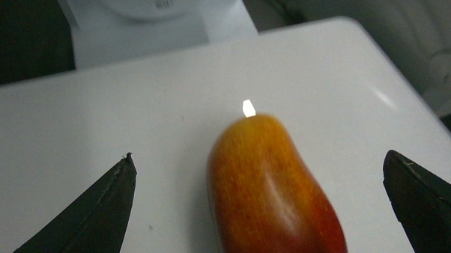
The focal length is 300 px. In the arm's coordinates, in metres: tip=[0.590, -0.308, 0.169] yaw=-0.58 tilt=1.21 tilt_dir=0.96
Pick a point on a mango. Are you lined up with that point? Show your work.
Mango: pixel (276, 209)
Going straight down, the gripper lands at: (244, 214)
Gap right in the picture ≈ 0.015 m
Gap up in the picture ≈ 0.001 m
Picture right, in the arm's axes = (cos(yaw), sin(yaw)) = (cos(-0.58), sin(-0.58)) = (0.836, -0.548)
Picture up, in the arm's axes = (-sin(yaw), cos(yaw)) = (0.548, 0.836)
Move = gap right * picture right + gap up * picture up = 0.015 * (0.836, -0.548) + 0.001 * (0.548, 0.836) = (0.013, -0.007) m
Goal = tip + move = (0.590, -0.308) + (0.013, -0.007) = (0.603, -0.315) m
Distance to move = sqrt(0.013^2 + (-0.007)^2) = 0.015 m
Lined up (within 0.02 m)? 0.015 < 0.02, so yes
